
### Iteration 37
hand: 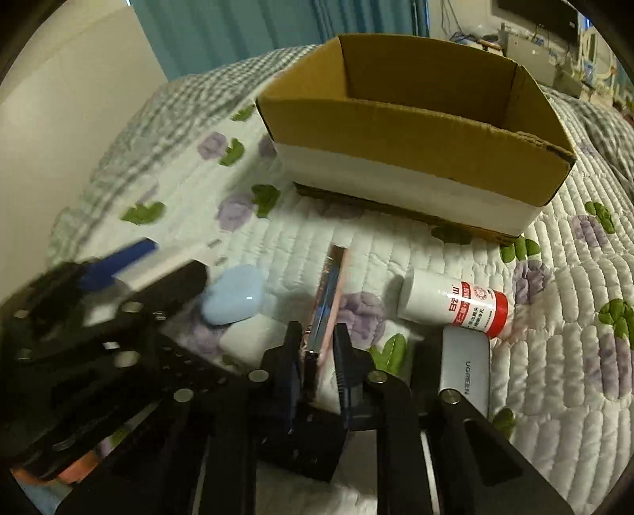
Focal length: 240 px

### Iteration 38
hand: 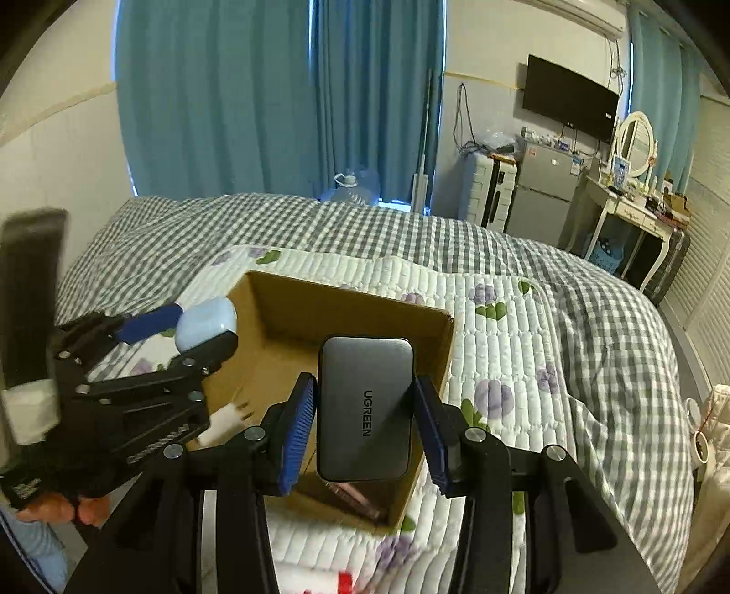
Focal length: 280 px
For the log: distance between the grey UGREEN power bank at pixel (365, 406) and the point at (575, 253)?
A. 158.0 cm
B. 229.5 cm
B.
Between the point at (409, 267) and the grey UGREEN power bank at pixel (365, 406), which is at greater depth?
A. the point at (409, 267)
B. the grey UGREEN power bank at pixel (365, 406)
A.
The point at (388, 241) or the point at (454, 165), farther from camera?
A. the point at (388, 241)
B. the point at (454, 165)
B.
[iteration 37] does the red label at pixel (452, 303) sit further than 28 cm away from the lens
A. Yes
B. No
B.
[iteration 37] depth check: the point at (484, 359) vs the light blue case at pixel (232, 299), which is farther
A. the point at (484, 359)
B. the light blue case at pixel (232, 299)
B.
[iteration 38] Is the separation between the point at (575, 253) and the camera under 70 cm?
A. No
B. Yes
A.
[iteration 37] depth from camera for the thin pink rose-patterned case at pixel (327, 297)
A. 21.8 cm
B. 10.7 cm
B.
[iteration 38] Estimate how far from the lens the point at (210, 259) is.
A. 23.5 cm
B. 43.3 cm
B.
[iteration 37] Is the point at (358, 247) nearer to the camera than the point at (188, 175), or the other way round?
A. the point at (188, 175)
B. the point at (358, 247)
B.
